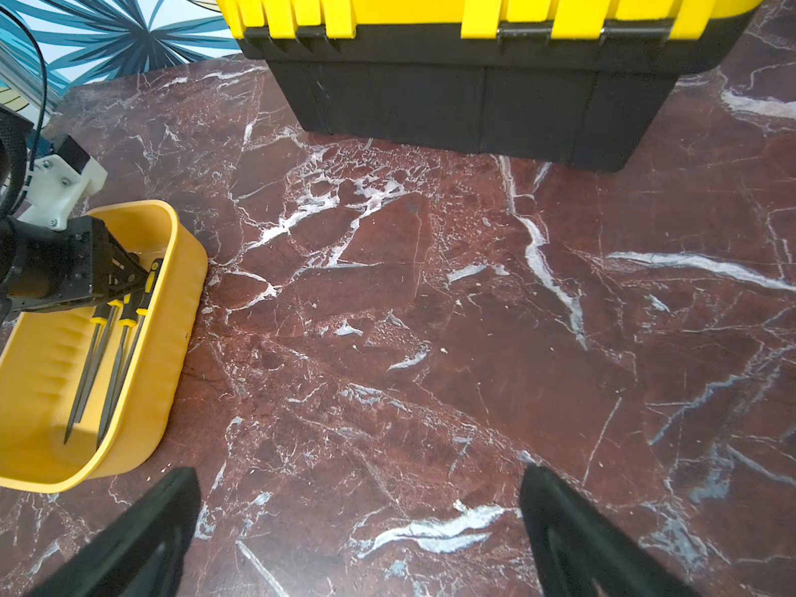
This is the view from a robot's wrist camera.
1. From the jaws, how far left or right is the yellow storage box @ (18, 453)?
Left: 310 mm
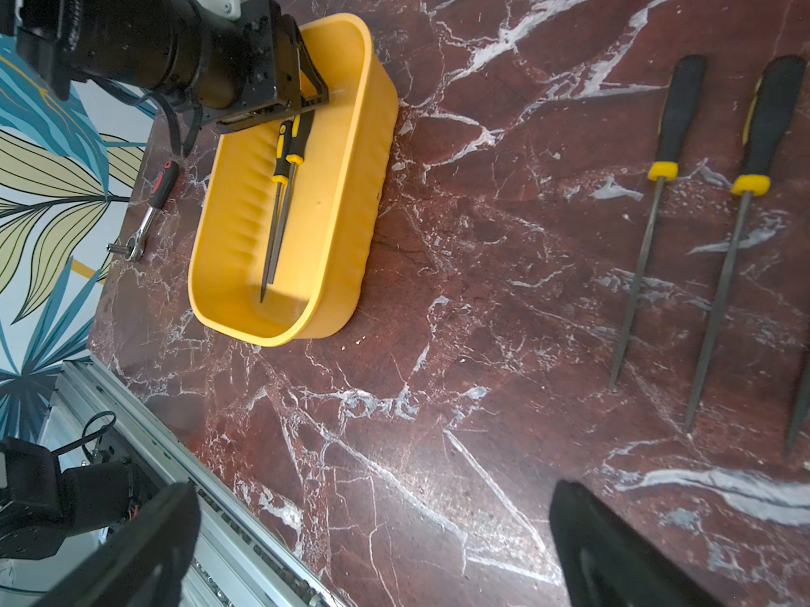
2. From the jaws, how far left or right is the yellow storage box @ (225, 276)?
Left: 147 mm
